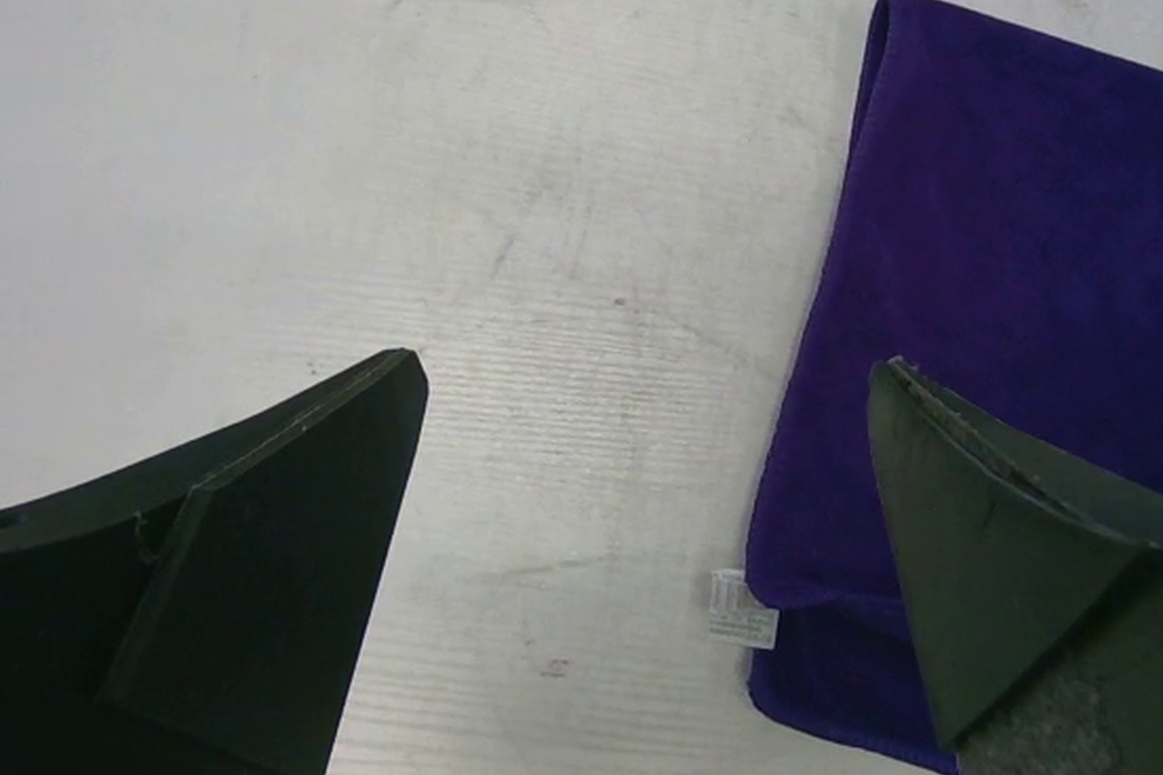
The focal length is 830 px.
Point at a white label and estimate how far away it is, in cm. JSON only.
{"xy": [742, 620], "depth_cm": 29.2}
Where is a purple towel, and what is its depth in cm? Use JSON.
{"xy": [1098, 241], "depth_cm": 34.1}
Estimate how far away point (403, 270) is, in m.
0.31
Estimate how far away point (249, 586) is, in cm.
9.1
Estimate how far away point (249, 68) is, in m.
0.33
